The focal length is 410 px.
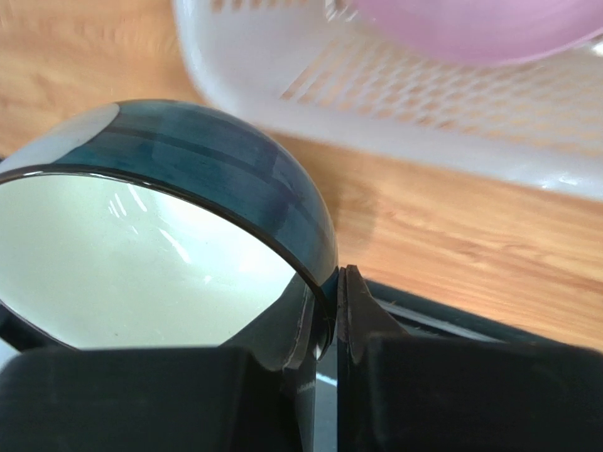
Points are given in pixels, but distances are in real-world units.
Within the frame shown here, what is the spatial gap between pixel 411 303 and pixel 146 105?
0.33m

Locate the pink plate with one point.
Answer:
(493, 19)

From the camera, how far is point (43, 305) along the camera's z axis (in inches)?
6.16

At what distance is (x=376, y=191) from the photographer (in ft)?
1.06

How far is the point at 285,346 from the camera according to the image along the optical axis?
0.249ft

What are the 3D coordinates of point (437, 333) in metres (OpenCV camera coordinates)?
(0.128, 0.100, 0.373)

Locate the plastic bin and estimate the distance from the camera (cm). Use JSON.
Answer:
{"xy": [493, 141], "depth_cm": 17.6}

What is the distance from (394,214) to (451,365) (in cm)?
30.4

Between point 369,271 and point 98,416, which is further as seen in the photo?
point 369,271

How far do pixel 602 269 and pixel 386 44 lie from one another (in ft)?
0.73

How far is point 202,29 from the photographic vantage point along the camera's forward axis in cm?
20.3

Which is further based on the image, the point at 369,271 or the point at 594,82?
the point at 369,271

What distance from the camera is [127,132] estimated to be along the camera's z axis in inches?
4.22

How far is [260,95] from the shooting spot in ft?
0.69

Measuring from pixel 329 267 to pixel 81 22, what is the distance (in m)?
0.36

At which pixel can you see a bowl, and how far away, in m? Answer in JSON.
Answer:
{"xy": [135, 263], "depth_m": 0.171}

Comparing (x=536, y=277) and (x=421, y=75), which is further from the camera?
(x=536, y=277)

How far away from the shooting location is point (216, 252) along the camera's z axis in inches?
6.71

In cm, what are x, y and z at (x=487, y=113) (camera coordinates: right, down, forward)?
(9.1, -5.5, 19.3)

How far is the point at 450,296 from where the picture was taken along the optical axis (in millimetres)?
347
